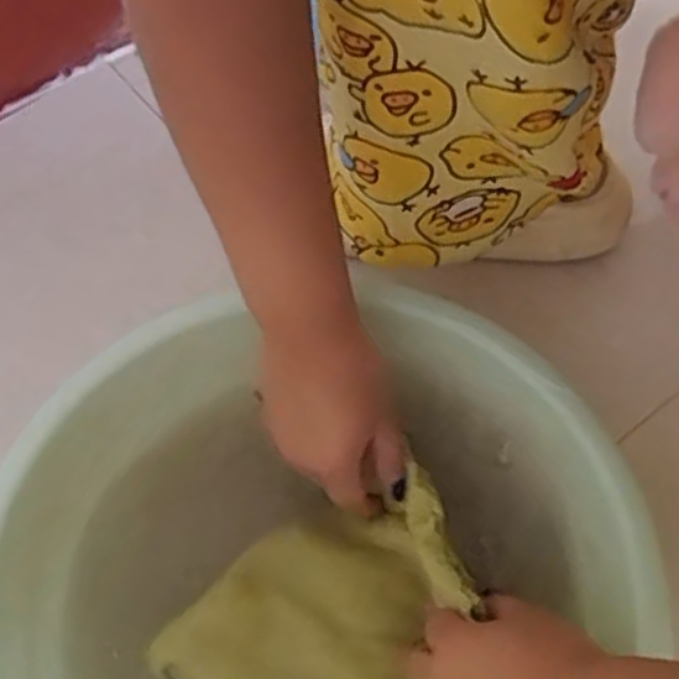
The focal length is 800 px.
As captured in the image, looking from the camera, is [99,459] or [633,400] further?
[633,400]

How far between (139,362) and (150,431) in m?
0.052

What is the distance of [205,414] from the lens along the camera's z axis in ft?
1.661

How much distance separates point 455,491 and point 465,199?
178 millimetres

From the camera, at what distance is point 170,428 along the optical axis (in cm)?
49.7

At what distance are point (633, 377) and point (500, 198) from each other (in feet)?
0.552

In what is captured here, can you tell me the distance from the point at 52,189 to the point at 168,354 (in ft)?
0.881

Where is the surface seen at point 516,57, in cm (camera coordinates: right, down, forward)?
(7.8, -12.4, 35.8)

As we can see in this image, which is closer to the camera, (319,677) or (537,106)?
(537,106)

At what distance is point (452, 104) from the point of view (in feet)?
1.361

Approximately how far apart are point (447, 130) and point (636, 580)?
253 mm

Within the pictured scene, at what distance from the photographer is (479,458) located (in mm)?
470

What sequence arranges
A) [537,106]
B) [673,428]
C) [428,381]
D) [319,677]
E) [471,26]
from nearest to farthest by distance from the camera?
1. [471,26]
2. [537,106]
3. [319,677]
4. [428,381]
5. [673,428]

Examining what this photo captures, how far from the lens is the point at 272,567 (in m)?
0.466

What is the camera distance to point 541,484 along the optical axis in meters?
0.443

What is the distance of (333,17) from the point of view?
395 mm

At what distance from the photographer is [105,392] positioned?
1.470 ft

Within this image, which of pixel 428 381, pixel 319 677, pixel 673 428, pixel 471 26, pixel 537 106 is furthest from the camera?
pixel 673 428

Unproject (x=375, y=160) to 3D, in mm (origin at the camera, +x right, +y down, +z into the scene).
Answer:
(21, -101, 456)

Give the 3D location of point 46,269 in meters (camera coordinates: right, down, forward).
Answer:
(-0.228, -0.054, 0.631)

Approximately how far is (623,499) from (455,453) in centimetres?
10.9

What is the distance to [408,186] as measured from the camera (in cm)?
46.7
